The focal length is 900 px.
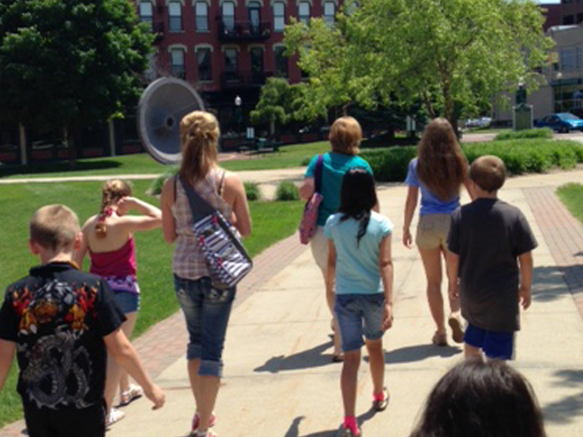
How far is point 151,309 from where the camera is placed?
9.30m

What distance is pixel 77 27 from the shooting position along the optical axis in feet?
149

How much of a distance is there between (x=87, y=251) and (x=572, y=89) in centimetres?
7527

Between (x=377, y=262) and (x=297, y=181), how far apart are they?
2070 centimetres

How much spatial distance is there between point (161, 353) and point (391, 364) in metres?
2.05

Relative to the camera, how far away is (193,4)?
5979 cm

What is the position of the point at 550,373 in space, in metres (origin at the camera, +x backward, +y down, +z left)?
(-6.17, 1.06, -1.78)

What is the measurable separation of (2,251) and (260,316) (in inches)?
292

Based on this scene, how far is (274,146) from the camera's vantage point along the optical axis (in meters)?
47.7

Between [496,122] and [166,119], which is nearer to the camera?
[166,119]

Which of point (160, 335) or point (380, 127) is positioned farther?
point (380, 127)

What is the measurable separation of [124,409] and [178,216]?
1.79m

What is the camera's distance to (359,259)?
513 cm

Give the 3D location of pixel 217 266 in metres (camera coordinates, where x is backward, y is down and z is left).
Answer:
(-4.88, 0.26, 0.40)

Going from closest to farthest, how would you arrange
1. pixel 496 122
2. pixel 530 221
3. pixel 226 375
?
pixel 226 375
pixel 530 221
pixel 496 122

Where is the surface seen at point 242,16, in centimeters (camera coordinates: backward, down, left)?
(-6119, -1372, 334)

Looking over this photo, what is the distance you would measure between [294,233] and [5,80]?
3320 centimetres

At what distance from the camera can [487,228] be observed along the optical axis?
191 inches

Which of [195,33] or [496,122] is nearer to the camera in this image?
[195,33]

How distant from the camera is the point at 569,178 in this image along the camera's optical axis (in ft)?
72.0

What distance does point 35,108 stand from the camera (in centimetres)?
4519

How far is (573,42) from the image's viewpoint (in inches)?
2956

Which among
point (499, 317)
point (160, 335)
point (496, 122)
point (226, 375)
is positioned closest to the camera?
point (499, 317)
